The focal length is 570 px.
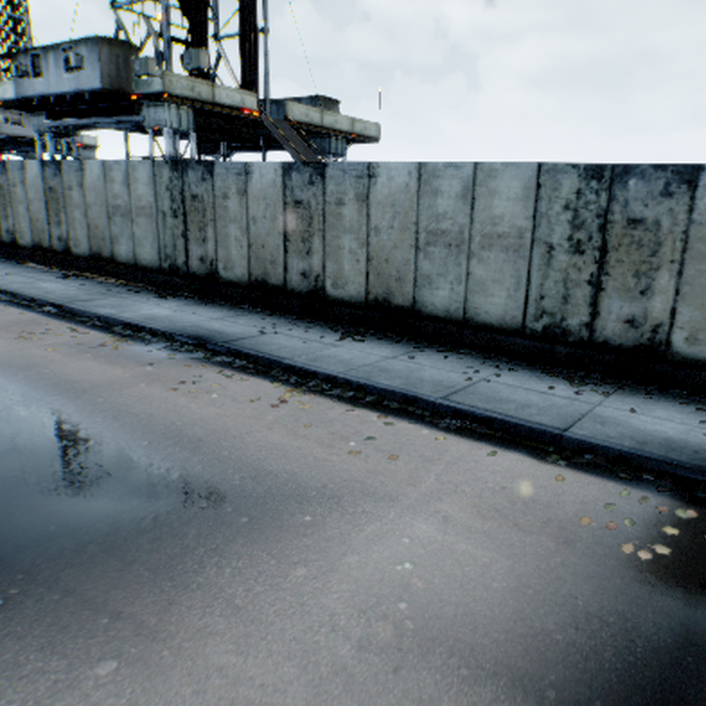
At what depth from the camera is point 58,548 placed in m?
4.92

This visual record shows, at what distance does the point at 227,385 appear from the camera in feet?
30.2

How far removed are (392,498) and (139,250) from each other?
46.5 ft

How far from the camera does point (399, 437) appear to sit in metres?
7.21

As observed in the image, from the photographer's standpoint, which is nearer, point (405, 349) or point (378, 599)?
point (378, 599)

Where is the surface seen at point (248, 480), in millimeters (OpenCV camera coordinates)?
(-1038, 1328, 6075)

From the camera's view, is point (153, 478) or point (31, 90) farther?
point (31, 90)

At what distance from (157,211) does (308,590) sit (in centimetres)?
1437

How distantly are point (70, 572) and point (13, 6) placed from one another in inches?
2481

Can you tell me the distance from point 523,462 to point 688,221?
15.4 feet

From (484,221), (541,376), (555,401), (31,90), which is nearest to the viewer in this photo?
(555,401)

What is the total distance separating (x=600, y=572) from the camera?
4442 millimetres

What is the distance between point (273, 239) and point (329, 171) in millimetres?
2303

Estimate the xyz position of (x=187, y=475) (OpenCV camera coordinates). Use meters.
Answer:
(-1.68, 1.28, 6.20)

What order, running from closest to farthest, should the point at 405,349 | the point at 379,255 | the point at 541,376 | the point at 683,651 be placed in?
the point at 683,651 → the point at 541,376 → the point at 405,349 → the point at 379,255

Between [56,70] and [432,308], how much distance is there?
22.1 meters

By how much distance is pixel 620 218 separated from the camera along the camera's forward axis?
8.70 meters

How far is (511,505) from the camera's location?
551 centimetres

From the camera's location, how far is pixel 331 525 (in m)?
5.20

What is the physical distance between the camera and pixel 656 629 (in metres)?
3.78

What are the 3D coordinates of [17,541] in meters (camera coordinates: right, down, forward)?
(-2.70, 1.55, 5.03)

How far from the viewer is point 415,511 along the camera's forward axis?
5.43 metres

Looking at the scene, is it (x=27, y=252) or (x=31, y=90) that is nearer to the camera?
(x=27, y=252)
